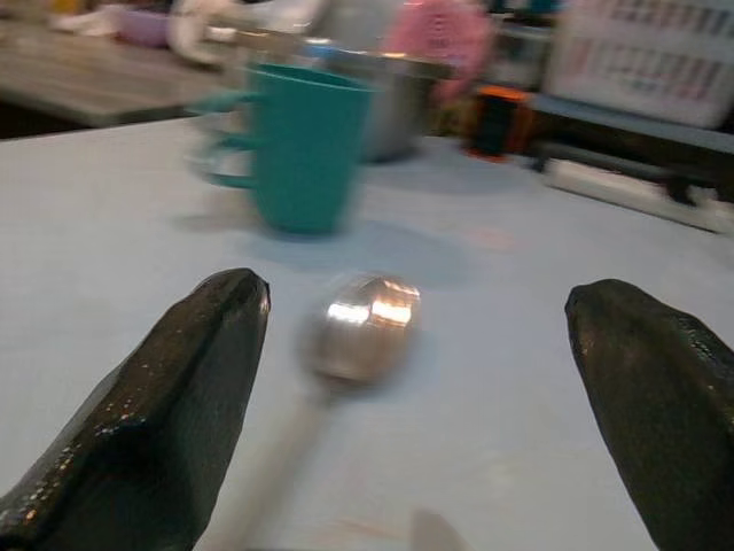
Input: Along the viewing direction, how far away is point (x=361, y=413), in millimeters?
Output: about 172 mm
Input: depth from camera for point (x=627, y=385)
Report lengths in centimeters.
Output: about 7.9 cm
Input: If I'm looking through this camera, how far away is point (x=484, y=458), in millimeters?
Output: about 164 mm
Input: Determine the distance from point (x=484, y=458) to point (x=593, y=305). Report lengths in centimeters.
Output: about 9.4 cm
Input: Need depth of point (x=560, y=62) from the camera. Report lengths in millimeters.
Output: about 603 mm
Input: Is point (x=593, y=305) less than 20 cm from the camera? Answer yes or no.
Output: yes
